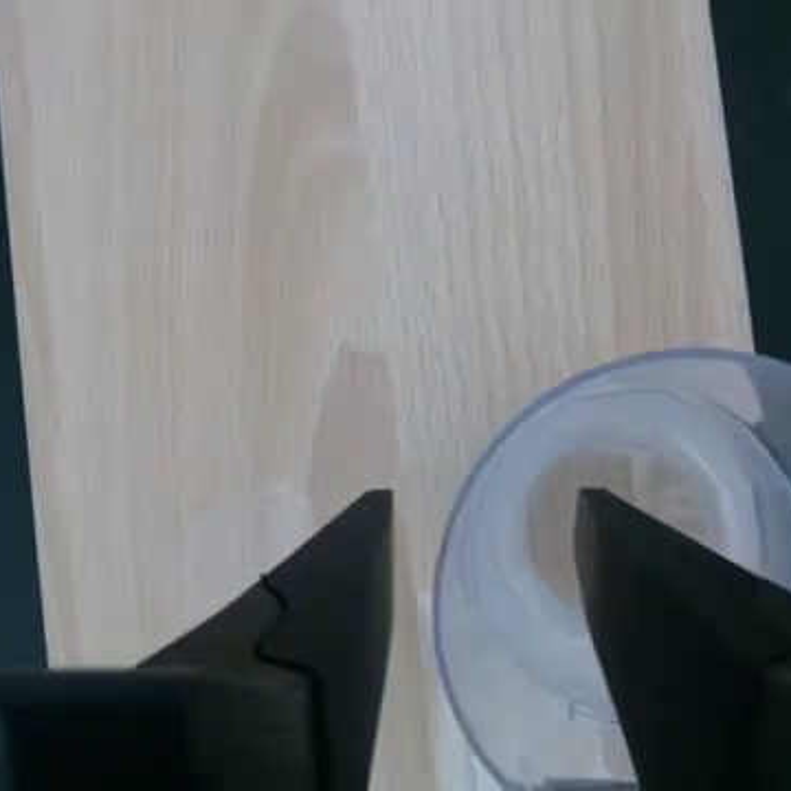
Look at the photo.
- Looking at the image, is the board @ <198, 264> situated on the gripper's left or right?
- Left
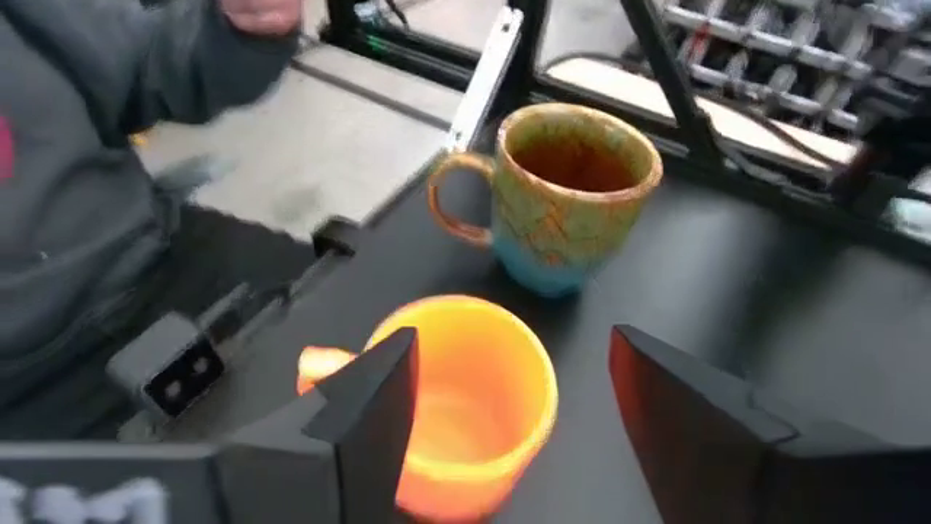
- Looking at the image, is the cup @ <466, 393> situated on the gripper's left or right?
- Left
